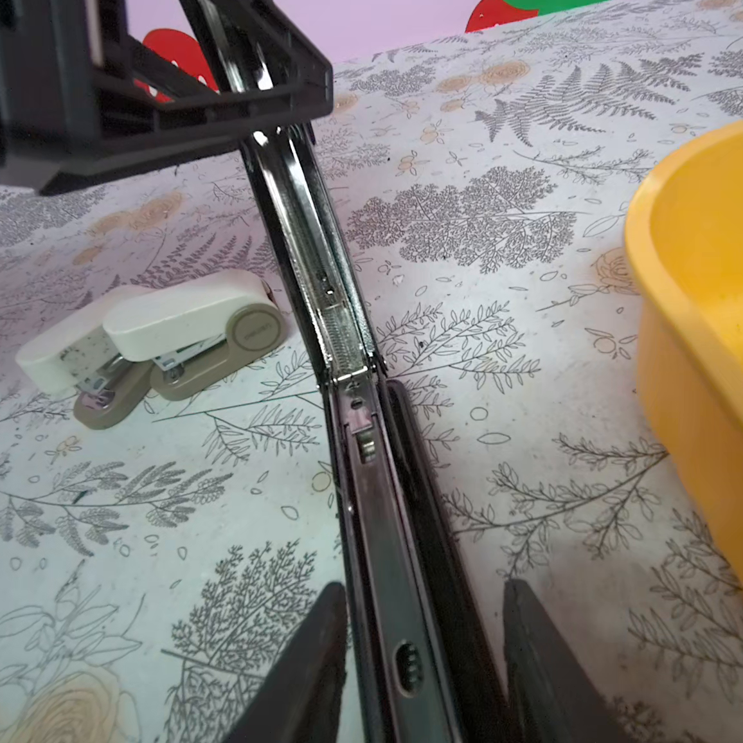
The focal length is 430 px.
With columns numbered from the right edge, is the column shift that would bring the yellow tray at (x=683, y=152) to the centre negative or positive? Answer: positive
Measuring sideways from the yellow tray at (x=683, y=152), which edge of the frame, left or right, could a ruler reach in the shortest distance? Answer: right
